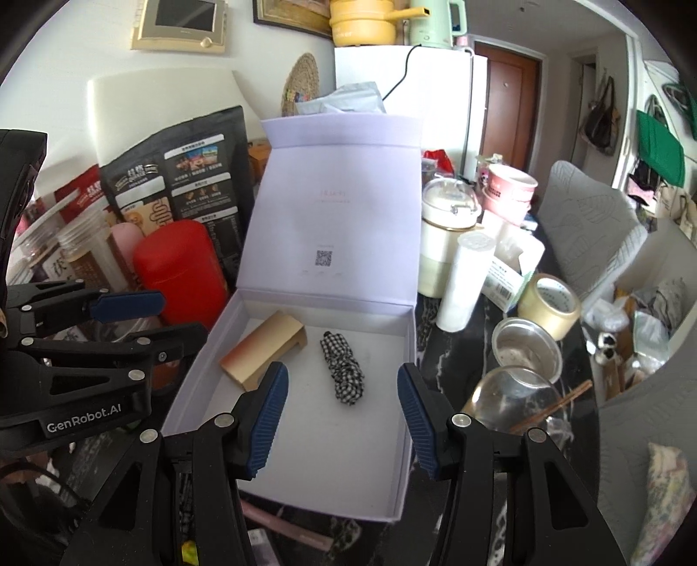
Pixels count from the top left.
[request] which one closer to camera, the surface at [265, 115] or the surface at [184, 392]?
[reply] The surface at [184, 392]
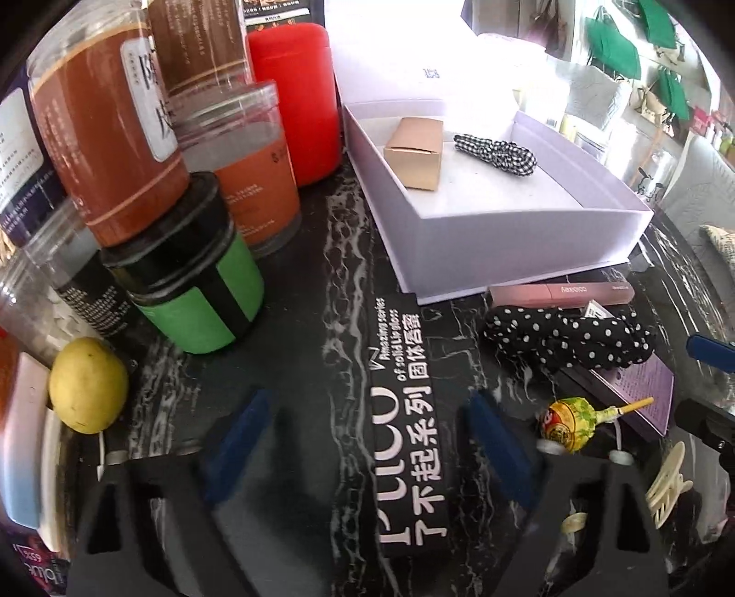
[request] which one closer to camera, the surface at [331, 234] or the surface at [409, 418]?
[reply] The surface at [409, 418]
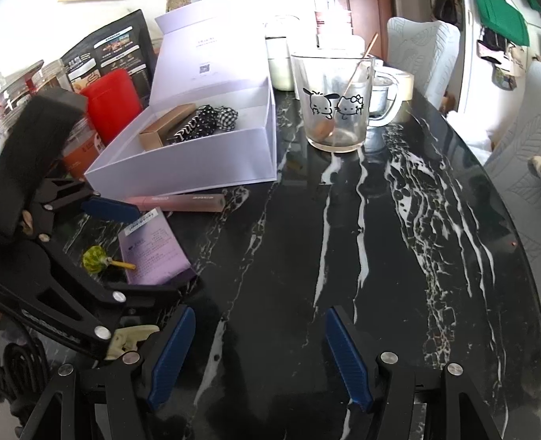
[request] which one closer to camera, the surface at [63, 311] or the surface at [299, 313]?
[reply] The surface at [63, 311]
